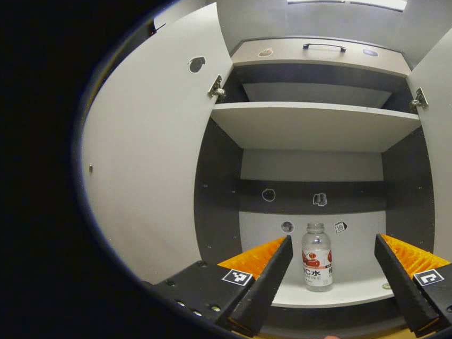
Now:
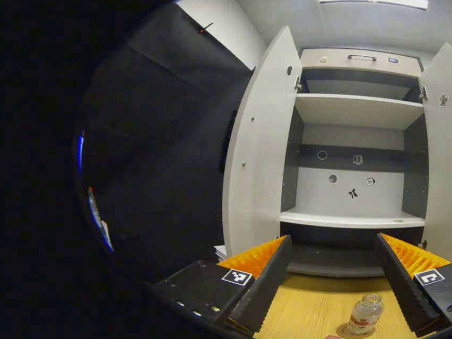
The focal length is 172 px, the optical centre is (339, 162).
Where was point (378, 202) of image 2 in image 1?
[353, 256]
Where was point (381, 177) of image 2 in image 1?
[354, 220]
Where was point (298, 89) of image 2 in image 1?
[220, 95]
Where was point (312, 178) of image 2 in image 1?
[259, 227]
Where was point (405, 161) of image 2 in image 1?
[386, 195]
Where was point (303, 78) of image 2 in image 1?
[235, 81]
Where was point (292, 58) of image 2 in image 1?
[209, 47]
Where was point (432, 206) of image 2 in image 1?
hidden
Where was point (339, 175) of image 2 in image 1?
[296, 222]
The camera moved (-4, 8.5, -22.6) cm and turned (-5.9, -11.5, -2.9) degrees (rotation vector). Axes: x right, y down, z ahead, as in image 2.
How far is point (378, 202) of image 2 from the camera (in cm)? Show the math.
Match in image 1: (353, 256)
Lens distortion: too large to triangulate
Estimated depth ≈ 71.9 cm
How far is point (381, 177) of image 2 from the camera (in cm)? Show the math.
Match in image 1: (354, 220)
Lens distortion: too large to triangulate
Estimated depth ≈ 73.3 cm
